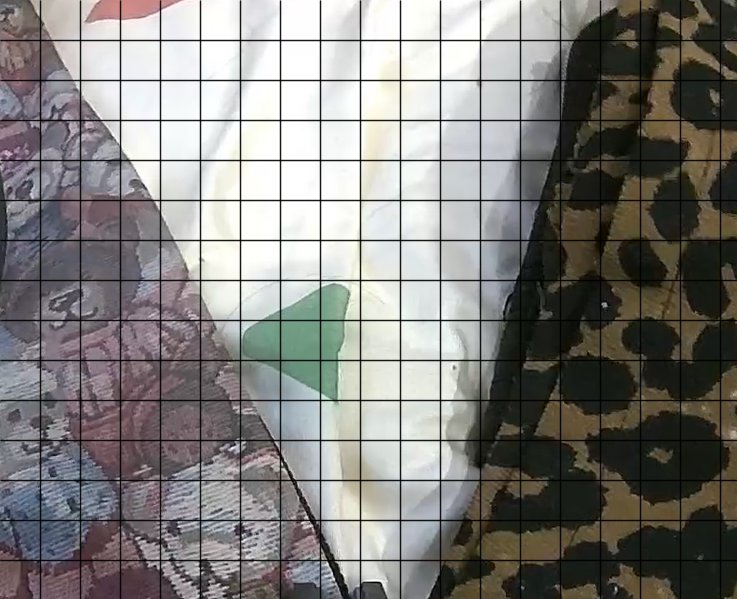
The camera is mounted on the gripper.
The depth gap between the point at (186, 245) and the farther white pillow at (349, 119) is four centimetres.
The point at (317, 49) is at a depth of twenty-nine centimetres.
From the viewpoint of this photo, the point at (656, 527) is fifteen centimetres away.
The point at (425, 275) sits twenty-three centimetres from the camera.
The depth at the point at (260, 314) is twenty-one centimetres.
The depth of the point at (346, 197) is twenty-five centimetres.
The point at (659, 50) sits eighteen centimetres from the camera.
